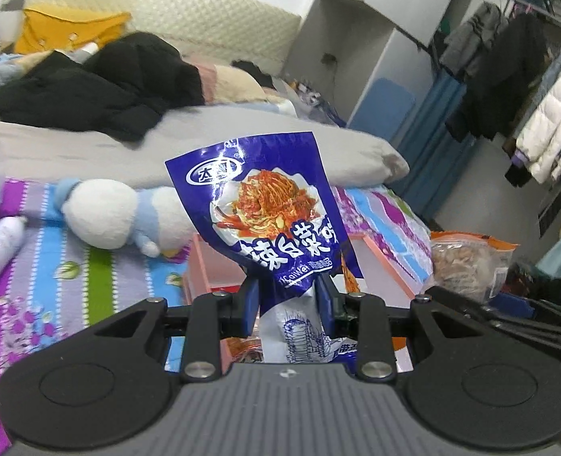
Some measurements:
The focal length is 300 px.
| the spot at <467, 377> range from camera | 5 centimetres |
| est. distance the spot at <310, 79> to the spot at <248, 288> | 229 centimetres |
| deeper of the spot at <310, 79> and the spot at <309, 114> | the spot at <310, 79> |
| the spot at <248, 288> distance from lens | 12 centimetres |
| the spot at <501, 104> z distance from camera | 114 centimetres |
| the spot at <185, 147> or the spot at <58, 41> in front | the spot at <185, 147> |
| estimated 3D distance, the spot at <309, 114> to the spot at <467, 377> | 136 centimetres |
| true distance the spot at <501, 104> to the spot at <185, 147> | 151 centimetres |
